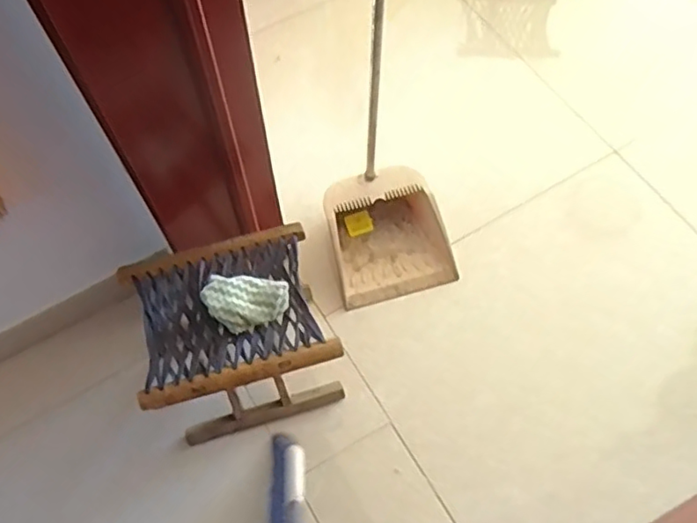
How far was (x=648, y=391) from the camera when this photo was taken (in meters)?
1.268

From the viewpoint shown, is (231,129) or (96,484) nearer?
(231,129)

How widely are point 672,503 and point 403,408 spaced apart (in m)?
0.501

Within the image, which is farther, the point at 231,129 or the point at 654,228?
the point at 654,228

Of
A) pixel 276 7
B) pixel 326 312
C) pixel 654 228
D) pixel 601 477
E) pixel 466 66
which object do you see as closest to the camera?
pixel 601 477

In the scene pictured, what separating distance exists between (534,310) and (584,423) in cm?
25.7

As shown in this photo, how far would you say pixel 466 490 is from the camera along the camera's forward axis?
1.193 m

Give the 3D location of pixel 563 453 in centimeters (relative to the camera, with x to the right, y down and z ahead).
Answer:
(40.2, 36.0, 117.2)

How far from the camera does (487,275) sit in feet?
4.501

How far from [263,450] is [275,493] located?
93 mm

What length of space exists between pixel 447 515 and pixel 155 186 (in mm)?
808

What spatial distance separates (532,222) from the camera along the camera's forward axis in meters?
1.469

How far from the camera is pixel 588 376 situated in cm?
125.8

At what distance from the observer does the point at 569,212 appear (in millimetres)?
1479

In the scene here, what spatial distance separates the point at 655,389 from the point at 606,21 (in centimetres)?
149.3

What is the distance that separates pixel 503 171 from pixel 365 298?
0.494 metres

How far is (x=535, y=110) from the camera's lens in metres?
1.582

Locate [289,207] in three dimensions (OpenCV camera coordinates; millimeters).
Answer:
(-149, -135, 1506)

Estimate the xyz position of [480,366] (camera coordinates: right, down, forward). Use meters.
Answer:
(0.268, 0.215, 1.268)

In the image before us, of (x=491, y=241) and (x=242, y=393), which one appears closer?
(x=242, y=393)

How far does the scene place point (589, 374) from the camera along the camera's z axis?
1261mm

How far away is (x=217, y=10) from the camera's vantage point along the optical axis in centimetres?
70.9

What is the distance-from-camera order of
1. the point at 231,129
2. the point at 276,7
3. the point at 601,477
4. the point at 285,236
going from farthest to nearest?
the point at 276,7 → the point at 601,477 → the point at 285,236 → the point at 231,129
